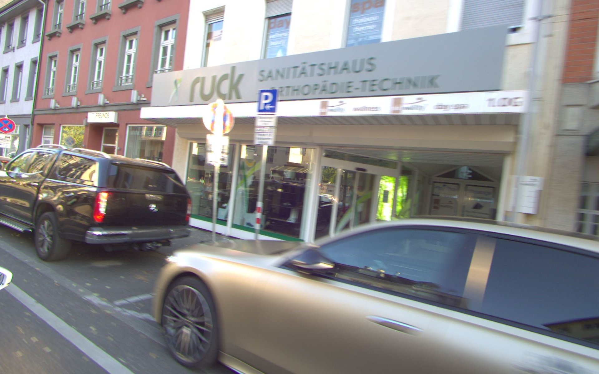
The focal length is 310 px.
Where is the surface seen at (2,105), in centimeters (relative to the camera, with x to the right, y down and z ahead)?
(-1838, -534, 1898)

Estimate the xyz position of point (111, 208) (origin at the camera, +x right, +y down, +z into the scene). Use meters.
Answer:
(-2.71, 0.19, 4.40)

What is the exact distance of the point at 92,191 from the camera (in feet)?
14.3

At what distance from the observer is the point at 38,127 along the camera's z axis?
630 inches

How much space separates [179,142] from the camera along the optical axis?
9774mm

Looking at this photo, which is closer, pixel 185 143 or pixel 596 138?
pixel 596 138

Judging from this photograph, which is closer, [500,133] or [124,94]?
[500,133]

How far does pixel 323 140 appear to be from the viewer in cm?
659

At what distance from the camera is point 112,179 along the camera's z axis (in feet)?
14.8

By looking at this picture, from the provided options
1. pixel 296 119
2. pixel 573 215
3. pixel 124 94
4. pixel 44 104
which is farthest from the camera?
pixel 44 104

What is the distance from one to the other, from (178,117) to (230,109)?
6.84 ft

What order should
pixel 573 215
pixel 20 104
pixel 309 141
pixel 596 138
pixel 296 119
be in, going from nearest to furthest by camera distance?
pixel 596 138, pixel 573 215, pixel 296 119, pixel 309 141, pixel 20 104

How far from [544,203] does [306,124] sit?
446 cm

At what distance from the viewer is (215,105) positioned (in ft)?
19.5

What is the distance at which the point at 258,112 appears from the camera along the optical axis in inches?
219

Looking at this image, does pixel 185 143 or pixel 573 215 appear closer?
pixel 573 215

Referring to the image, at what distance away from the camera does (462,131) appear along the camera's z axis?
17.1 ft

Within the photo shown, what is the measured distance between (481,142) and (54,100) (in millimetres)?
17815

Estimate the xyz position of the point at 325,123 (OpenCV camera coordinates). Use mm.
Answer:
(504, -1435, 6377)

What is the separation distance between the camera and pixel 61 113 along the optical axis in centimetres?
1431

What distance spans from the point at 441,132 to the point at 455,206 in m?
5.97

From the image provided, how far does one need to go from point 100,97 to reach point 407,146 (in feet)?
39.5

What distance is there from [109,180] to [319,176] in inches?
163
